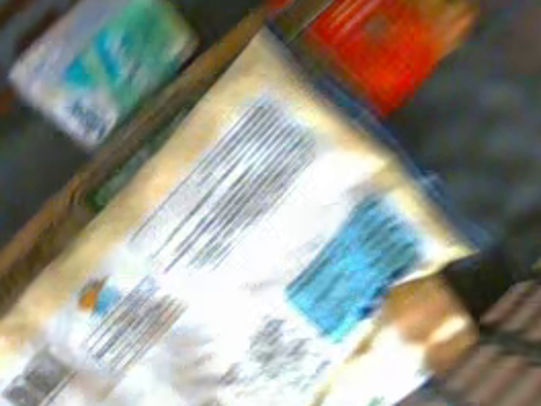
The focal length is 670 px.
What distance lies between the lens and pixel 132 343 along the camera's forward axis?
281 mm

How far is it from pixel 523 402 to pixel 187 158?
16.5 cm

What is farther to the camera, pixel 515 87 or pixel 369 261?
pixel 515 87

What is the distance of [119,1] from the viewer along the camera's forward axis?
30.1 centimetres

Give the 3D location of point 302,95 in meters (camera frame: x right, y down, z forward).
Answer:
(0.014, -0.047, 0.296)

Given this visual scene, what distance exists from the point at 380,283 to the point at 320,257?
2.7 centimetres

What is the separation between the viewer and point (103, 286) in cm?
28.3

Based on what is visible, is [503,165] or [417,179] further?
[503,165]

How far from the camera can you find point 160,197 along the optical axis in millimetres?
288

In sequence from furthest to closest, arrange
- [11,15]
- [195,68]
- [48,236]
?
1. [195,68]
2. [48,236]
3. [11,15]

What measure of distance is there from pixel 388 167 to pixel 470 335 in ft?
0.271

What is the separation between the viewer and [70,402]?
0.913 ft

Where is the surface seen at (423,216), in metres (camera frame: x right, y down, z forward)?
(0.066, 0.006, 0.287)

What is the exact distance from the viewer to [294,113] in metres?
0.294

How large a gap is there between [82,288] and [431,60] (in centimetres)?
19.7

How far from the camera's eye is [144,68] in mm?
315

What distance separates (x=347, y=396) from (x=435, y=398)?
0.039 metres

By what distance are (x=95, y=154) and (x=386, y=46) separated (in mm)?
150

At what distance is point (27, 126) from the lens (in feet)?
1.087

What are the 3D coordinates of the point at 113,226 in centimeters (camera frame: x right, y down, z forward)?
(-6.7, 1.0, 28.7)

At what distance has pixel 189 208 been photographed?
0.945ft

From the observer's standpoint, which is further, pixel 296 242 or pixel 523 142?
pixel 523 142

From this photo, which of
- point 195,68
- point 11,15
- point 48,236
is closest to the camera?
point 11,15
